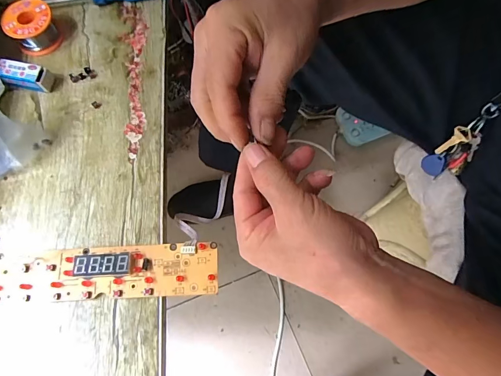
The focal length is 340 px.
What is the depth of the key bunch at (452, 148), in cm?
44.4
